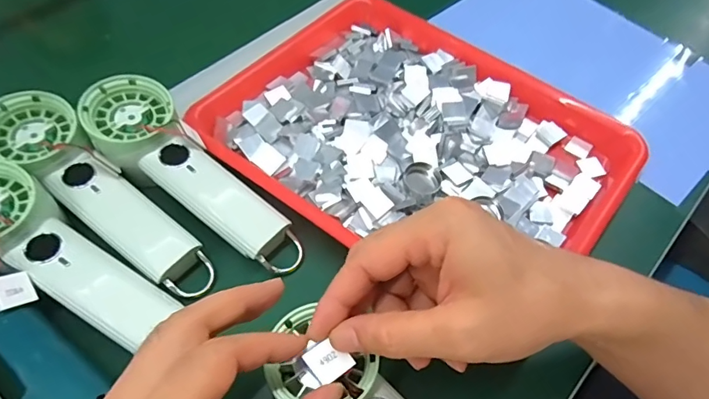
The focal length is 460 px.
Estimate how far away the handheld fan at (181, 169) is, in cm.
34.9
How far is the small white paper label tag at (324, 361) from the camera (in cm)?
23.6
